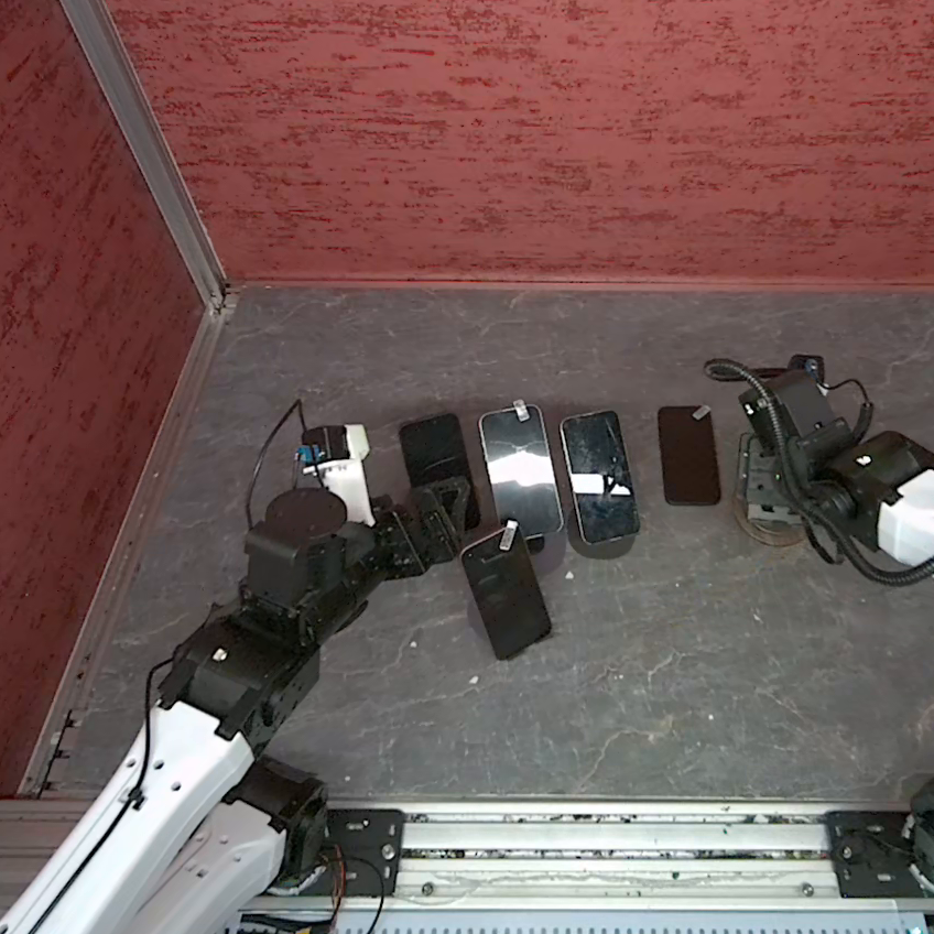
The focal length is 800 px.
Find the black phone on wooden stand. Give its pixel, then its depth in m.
(434, 454), 0.916 m
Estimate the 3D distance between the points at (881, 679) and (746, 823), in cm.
21.9
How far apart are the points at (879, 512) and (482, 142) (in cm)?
71.1
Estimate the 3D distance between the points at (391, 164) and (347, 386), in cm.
31.1
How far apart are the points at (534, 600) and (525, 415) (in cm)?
20.2
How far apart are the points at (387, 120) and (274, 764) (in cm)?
74.8
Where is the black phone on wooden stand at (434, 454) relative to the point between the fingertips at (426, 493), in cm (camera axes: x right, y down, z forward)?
-1.5, -2.3, 14.0
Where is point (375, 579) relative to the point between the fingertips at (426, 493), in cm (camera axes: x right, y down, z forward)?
-2.3, 5.2, -11.5
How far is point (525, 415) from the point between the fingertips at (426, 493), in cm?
17.2
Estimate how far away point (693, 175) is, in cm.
109.7
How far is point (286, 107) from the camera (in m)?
1.024
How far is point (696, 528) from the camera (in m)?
0.979
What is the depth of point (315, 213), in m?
1.162
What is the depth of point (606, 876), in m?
0.748
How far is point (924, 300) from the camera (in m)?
1.231
